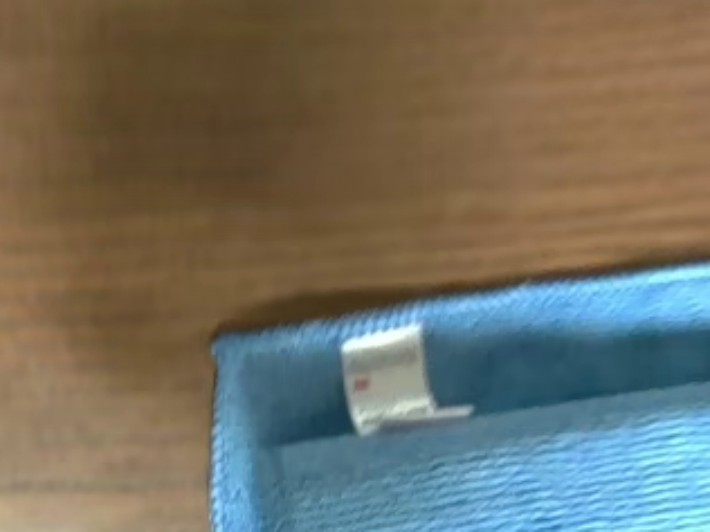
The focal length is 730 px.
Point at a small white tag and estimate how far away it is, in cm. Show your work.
Location: (385, 375)
Endpoints: (394, 331), (413, 426)
Size in the image = sqrt((413 - 394)**2 + (426 - 331)**2) = 97 px
Real size ~ 2.3 cm
Depth = focal length * real size / size in the image = 730 * 2.3 / 97 = 17.3 cm
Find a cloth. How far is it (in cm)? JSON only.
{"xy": [686, 512], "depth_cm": 16.6}
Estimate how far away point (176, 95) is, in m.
0.17
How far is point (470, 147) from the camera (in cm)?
17.9
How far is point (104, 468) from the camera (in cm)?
17.2
